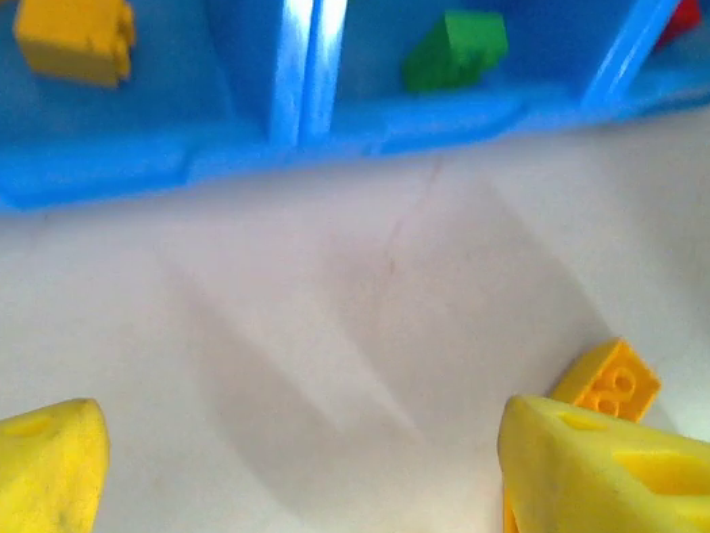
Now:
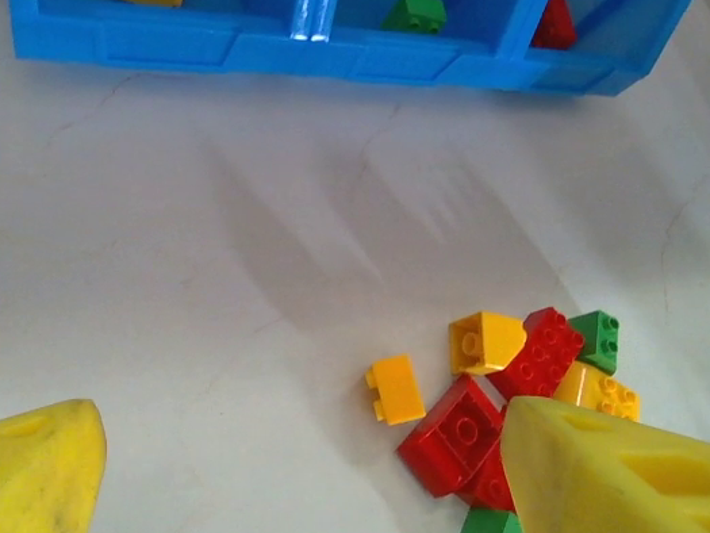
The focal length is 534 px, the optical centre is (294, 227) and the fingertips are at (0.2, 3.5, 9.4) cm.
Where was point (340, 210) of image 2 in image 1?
[358, 337]
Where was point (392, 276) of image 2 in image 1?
[428, 422]
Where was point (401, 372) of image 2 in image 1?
out of view
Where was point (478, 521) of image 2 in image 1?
out of view
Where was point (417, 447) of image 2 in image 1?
out of view
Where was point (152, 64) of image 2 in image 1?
[83, 196]
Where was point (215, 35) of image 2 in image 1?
[162, 159]
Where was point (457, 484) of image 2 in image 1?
out of view
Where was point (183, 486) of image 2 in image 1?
out of view
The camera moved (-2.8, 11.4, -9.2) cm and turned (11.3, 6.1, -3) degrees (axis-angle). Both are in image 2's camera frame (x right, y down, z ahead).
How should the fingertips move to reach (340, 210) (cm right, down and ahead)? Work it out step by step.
In image 1: (358, 337)
Lens distortion: small
With the camera's turn undone = (358, 337) rotated by (-11.3, -6.1, 3) degrees = (294, 454)
Parallax in y = 454 - 210 = 244 px
Pixels from centre = 454 - 227 = 227 px
Depth = (focal length · move down - pixels from centre · move ahead) / parallax = (534 · 11.4 - 227 · (-9.2)) / 244 = (6087.6 - (-2088.4)) / 244 = 8176 / 244 = 33.5 cm
Right of the camera = (x - centre x) · depth / focal length = (340 - 294) · 33.5 / 534 = 2.9 cm
Down from the camera = (y - centre y) · depth / focal length = (210 - 227) · 33.5 / 534 = -1.1 cm
From the fingertips = (right, down, depth) - fingertips = (2.9, -1.1, 33.5) - (0.2, 3.5, 9.4) = (2.7, -4.6, 24.1) cm
Between the fingers? no
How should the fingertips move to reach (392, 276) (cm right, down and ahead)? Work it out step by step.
In image 1: (428, 422)
Lens distortion: small
With the camera's turn undone = (428, 422) rotated by (-11.3, -6.1, 3) degrees = (365, 553)
Parallax in y = 553 - 276 = 277 px
Pixels from centre = 553 - 227 = 326 px
Depth = (focal length · move down - pixels from centre · move ahead) / parallax = (534 · 11.4 - 326 · (-9.2)) / 277 = (6087.6 - (-2999.2)) / 277 = 9086.8 / 277 = 32.8 cm
Right of the camera = (x - centre x) · depth / focal length = (392 - 294) · 32.8 / 534 = 6.0 cm
Down from the camera = (y - centre y) · depth / focal length = (276 - 227) · 32.8 / 534 = 3.0 cm
From the fingertips = (right, down, depth) - fingertips = (6.0, 3.0, 32.8) - (0.2, 3.5, 9.4) = (5.8, -0.5, 23.4) cm
Between the fingers? no
